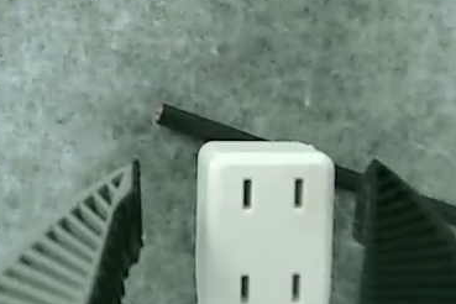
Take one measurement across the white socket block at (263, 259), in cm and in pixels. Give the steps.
Physical span: about 3.1 cm
Edges: (195, 259), (331, 259)
Apparent span = 331 - 195 = 136 px
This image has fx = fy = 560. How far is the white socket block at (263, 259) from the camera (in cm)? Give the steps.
Distance from the camera = focal length * physical span / apparent span = 560 * 3.1 / 136 = 12.8 cm
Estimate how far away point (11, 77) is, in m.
0.139
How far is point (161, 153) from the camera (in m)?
0.144
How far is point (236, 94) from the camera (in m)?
0.148
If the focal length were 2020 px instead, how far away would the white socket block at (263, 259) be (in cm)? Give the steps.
Distance from the camera = focal length * physical span / apparent span = 2020 * 3.1 / 136 = 46.0 cm
